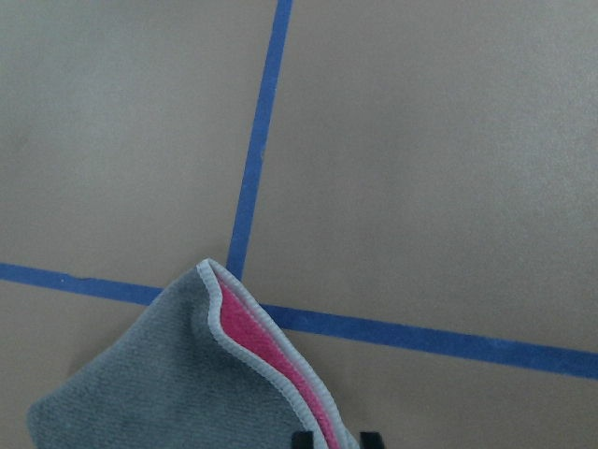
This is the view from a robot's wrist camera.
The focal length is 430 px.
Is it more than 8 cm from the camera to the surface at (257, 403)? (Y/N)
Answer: Y
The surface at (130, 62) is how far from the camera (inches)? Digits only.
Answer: 11.3
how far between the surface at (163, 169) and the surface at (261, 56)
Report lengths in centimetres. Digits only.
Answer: 8.9
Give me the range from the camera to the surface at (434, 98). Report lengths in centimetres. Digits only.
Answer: 22.0
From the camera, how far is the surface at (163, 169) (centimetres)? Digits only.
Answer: 25.3
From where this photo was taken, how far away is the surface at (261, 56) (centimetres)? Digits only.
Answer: 25.8
